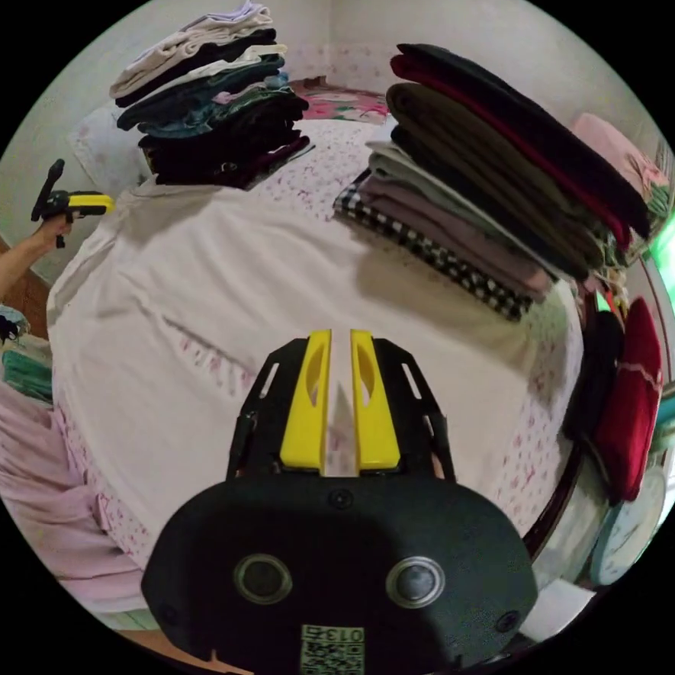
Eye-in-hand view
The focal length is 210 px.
Prompt: Which is at less depth: the surface at (263, 245) or the surface at (349, 382)?
A) the surface at (349, 382)
B) the surface at (263, 245)
Response: A

Prompt: Distance of the surface at (287, 313) from the lens?
A) 15.4 centimeters
B) 27.1 centimeters
C) 47.6 centimeters
D) 8.8 centimeters
Response: B

Prompt: Now find how far the surface at (255, 318) is from the surface at (287, 313).
A) 4.2 centimeters
B) 2.9 centimeters
C) 2.0 centimeters
D) 6.2 centimeters
Response: A

Prompt: What's the distance to the surface at (255, 318) from the camera position?
A) 52.0 centimeters
B) 26.6 centimeters
Response: B

